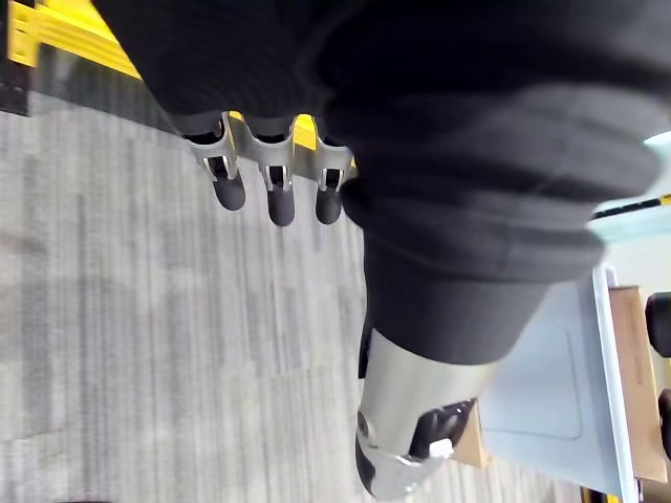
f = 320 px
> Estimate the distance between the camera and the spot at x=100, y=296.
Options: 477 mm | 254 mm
477 mm
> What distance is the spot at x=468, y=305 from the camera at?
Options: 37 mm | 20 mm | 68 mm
68 mm
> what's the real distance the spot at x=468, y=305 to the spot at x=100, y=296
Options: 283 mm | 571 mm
571 mm
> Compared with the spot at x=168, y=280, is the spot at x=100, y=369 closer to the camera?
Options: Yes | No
Yes
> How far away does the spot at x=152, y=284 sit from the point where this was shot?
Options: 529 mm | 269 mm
529 mm
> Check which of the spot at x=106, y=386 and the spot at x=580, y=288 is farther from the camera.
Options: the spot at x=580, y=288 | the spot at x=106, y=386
the spot at x=580, y=288
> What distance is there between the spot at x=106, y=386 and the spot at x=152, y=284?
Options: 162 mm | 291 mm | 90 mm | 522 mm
162 mm
